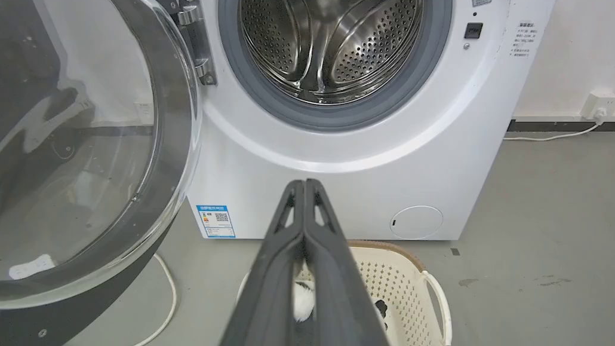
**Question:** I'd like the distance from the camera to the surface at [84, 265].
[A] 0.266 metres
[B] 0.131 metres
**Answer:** A

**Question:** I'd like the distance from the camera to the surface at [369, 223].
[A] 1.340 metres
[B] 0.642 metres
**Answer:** B

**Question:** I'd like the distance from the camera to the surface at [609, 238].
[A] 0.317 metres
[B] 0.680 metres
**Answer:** B

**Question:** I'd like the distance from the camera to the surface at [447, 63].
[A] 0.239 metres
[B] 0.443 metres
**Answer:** B

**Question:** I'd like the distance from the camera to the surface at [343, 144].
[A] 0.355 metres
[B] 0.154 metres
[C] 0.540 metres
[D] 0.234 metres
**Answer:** C

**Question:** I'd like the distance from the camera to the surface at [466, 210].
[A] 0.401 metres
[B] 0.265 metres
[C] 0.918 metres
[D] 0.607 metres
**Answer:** D

